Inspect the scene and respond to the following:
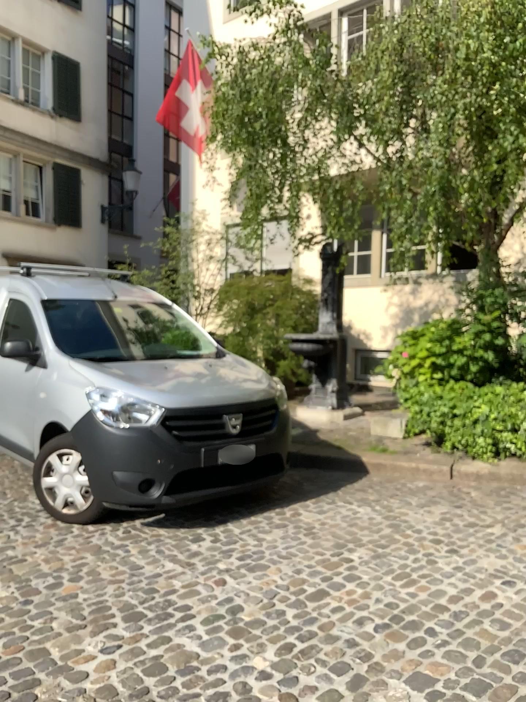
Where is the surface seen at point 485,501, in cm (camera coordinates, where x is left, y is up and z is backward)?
(-160, -111, -425)

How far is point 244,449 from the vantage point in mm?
4230

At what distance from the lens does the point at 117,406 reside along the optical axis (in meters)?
3.76

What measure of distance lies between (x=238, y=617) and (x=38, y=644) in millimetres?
842

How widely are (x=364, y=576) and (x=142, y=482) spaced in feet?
4.78

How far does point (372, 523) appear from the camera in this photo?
12.3 ft

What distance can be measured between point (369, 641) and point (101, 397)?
7.10 ft

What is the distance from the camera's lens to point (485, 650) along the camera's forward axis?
235 cm

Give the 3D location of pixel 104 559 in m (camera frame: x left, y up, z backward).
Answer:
(0.88, -1.15, -3.22)

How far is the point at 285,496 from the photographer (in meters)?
4.37

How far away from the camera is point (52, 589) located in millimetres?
2885

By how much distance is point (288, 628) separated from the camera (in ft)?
8.28

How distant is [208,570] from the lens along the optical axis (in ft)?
10.1

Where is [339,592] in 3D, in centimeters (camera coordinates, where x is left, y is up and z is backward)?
(-36, -117, -283)

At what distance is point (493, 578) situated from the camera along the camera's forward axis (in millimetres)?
2984
